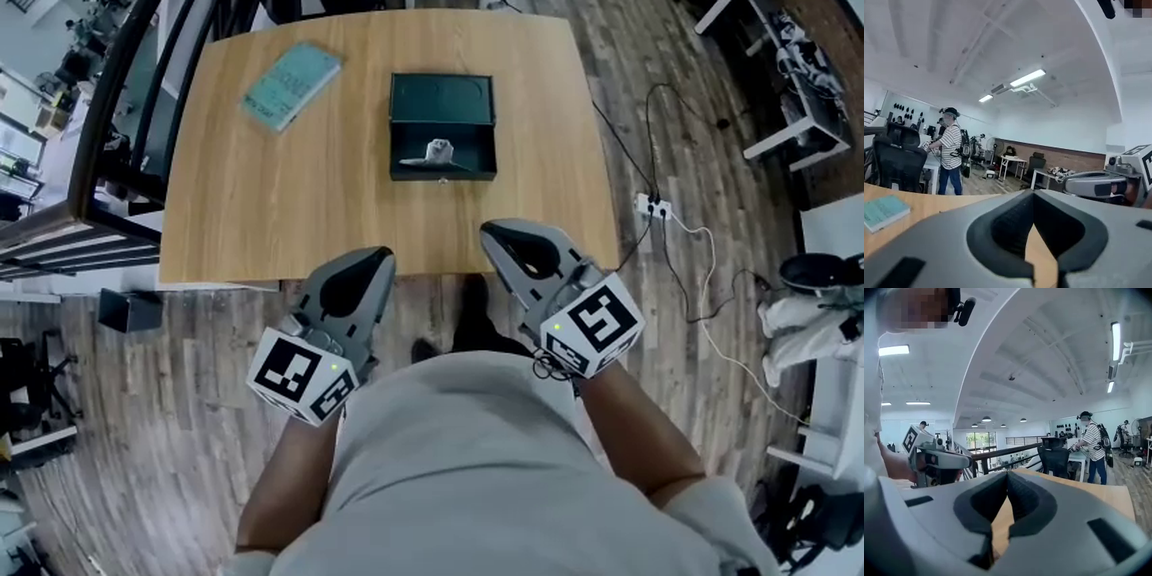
From the lens, the striped shirt seen at [947, 158] is about 1.79 m away.
Between pixel [993, 94] and pixel [1071, 53], the greater distance from the camera belongs to pixel [993, 94].
Pixel [965, 62] sits 3.17 m from the camera.
Out of pixel [1032, 127] and pixel [995, 53], closest to the camera is pixel [995, 53].
Of pixel [1035, 160] and pixel [1025, 138], the one nearer the lens is pixel [1035, 160].
